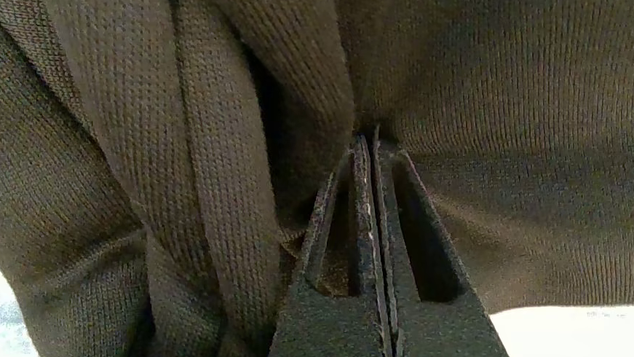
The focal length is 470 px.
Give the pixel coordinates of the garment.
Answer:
[551,82]

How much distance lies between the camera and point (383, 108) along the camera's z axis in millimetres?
124

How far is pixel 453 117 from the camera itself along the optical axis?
0.412 ft

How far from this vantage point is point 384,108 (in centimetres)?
12.4

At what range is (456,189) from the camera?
141 millimetres

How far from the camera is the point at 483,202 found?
144mm

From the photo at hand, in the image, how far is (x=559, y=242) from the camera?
0.153m

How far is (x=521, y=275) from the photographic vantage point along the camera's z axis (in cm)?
16.1
